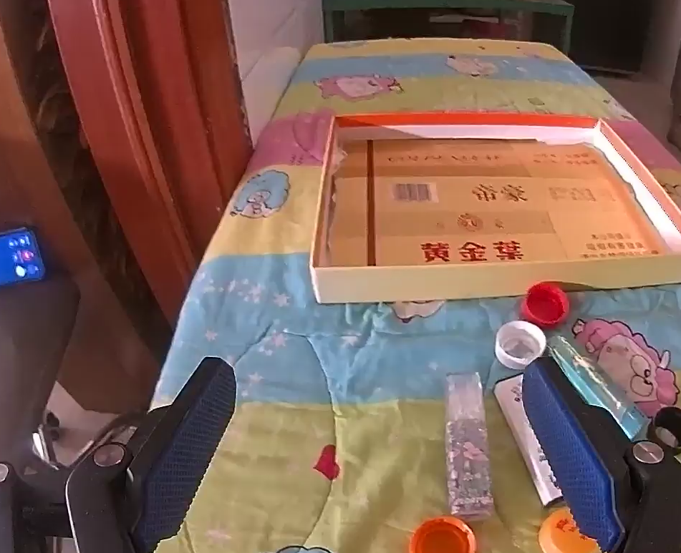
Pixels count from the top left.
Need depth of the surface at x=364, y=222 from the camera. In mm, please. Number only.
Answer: 349
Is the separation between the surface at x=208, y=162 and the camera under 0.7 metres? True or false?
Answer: true
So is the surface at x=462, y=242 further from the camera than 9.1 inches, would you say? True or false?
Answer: true
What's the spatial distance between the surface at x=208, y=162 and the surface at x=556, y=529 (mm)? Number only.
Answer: 394
